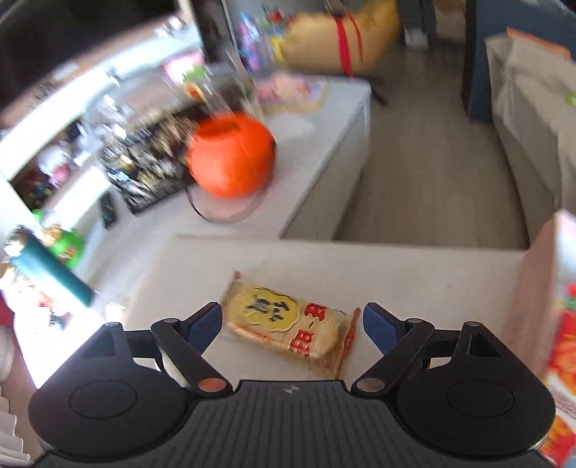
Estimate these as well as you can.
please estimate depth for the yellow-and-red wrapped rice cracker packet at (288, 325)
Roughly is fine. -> Roughly 17 cm.
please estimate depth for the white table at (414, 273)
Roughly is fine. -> Roughly 19 cm.
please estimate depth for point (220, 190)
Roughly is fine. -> Roughly 42 cm.
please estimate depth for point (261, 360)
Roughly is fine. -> Roughly 17 cm.
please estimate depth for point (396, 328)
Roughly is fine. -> Roughly 10 cm.
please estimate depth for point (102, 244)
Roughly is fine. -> Roughly 47 cm.
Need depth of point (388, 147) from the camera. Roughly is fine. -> It's 119 cm away.
